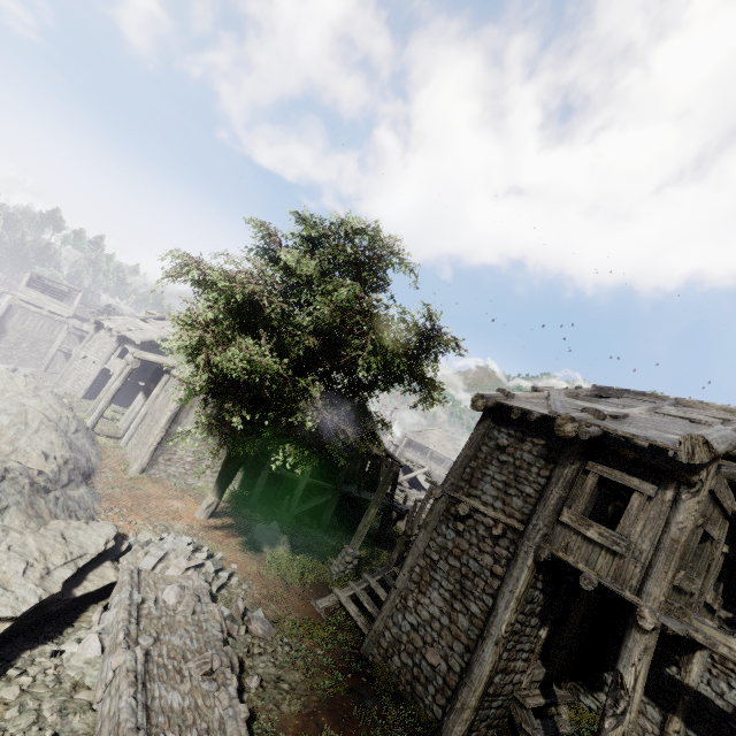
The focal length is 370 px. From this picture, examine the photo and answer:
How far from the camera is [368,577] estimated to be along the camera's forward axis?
40.5 feet

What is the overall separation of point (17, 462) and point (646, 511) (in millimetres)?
16726

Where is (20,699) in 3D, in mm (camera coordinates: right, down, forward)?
(-5484, 5230, 5801)

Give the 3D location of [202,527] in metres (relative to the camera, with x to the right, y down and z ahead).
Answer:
(-6.48, 6.26, 14.46)

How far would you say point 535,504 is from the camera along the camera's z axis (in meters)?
8.70

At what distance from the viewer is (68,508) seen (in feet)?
36.4

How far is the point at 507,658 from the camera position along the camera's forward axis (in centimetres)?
807

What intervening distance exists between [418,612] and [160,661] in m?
5.74

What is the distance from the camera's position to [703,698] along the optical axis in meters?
8.65

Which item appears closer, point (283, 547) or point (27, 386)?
point (283, 547)

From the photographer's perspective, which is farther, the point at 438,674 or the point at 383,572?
the point at 383,572

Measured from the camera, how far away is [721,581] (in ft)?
29.3

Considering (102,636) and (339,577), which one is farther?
(339,577)

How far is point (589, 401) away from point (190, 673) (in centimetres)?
1240

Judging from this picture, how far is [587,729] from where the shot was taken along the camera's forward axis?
9219 millimetres

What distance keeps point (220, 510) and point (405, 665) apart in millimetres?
10747

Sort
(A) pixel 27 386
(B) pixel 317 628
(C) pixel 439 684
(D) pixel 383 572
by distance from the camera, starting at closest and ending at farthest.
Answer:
1. (C) pixel 439 684
2. (B) pixel 317 628
3. (D) pixel 383 572
4. (A) pixel 27 386

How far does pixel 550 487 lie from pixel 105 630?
989 cm

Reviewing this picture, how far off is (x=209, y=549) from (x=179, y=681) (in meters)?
6.70

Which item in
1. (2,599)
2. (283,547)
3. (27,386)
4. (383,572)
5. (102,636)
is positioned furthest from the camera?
(27,386)

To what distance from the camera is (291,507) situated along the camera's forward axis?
20156 millimetres

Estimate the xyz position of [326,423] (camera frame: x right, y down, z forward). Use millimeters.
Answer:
(-1298, 1725, 11383)

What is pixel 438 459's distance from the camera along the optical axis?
62.8 m
